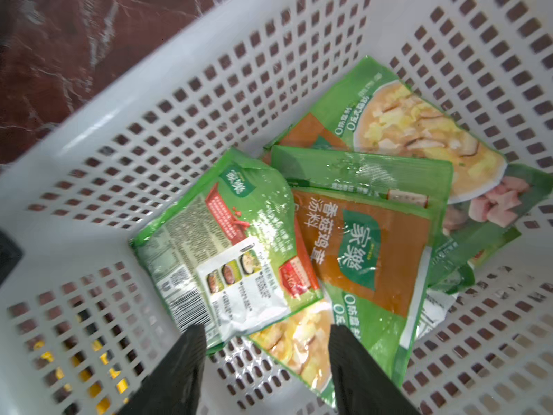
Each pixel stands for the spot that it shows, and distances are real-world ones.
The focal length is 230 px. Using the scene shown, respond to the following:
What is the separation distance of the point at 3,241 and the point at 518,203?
0.267m

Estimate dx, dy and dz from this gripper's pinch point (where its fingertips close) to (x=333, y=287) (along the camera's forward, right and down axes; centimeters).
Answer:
(7.4, 4.4, 0.4)

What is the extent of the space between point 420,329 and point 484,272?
3.00 inches

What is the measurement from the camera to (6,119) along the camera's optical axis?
22.1 cm

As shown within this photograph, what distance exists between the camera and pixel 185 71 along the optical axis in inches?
4.78

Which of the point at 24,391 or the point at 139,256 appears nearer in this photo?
the point at 24,391

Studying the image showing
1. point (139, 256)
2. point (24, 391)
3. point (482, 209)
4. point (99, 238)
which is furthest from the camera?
point (139, 256)

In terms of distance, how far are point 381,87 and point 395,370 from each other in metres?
0.190

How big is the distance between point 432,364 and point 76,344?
0.240 meters

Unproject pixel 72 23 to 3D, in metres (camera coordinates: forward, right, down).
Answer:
(0.223, -0.207, -0.174)

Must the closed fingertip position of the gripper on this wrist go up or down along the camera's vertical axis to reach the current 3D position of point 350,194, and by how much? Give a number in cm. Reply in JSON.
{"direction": "up", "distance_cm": 5.8}

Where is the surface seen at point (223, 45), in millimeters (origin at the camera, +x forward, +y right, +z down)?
(123, -29, -81)

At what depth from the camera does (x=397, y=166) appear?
0.163 m

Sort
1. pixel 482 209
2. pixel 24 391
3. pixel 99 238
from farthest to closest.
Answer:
1. pixel 99 238
2. pixel 482 209
3. pixel 24 391

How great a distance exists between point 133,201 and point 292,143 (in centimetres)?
13.9

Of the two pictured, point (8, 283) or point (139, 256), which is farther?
point (139, 256)

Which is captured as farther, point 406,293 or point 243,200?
point 243,200

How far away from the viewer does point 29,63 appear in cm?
22.2

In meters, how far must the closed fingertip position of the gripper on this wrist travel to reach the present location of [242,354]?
0.146

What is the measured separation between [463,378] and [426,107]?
174 millimetres

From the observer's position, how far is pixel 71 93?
0.222 metres

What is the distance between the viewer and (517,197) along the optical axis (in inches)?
5.98

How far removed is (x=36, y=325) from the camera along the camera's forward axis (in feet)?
0.436

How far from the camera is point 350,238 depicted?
16.9cm

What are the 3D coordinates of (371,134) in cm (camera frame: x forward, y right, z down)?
(18.5, 7.3, -5.3)

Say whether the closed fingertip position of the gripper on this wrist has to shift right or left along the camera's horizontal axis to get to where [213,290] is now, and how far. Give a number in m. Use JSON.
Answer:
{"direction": "left", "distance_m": 0.050}

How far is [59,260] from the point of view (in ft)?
0.512
